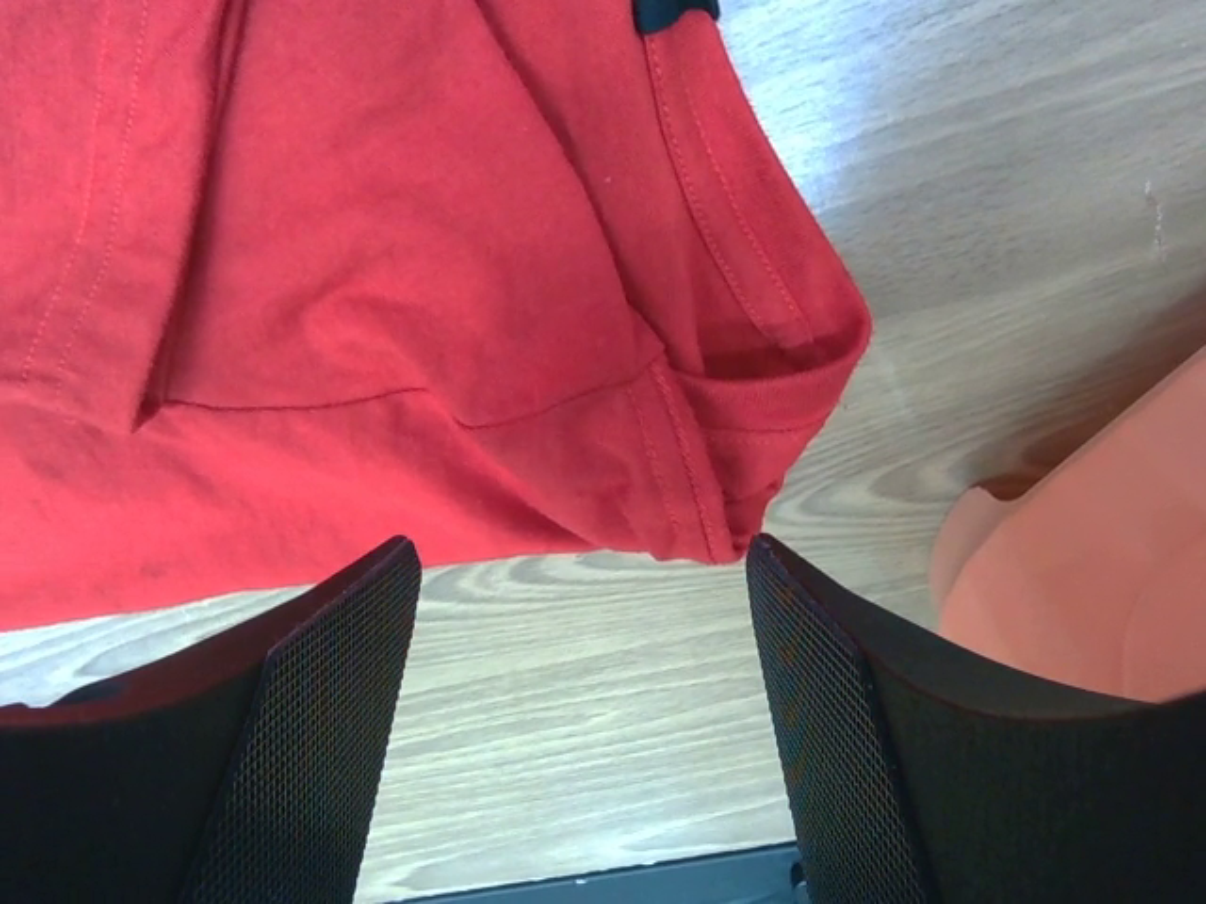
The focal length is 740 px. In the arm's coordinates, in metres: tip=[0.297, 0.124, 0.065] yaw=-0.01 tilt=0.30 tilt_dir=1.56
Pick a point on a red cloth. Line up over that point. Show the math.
Red cloth: at (466, 277)
Where the gripper would land: (581, 465)
Gap right in the picture ~ -0.024 m
Gap up in the picture ~ 0.043 m
Picture right, in the arm's axes = (cos(yaw), sin(yaw)) = (cos(-0.01), sin(-0.01)) = (1.000, -0.010)
Picture up, in the arm's axes = (-sin(yaw), cos(yaw)) = (0.010, 1.000)
Move = gap right * picture right + gap up * picture up = -0.024 * (1.000, -0.010) + 0.043 * (0.010, 1.000) = (-0.024, 0.043) m
New position = tip + move = (0.297, 0.124) + (-0.024, 0.043) = (0.273, 0.167) m
Length of the move = sqrt((-0.024)**2 + 0.043**2) = 0.049 m
Lined up before the move (within 0.02 m)? 0.049 >= 0.02, so no
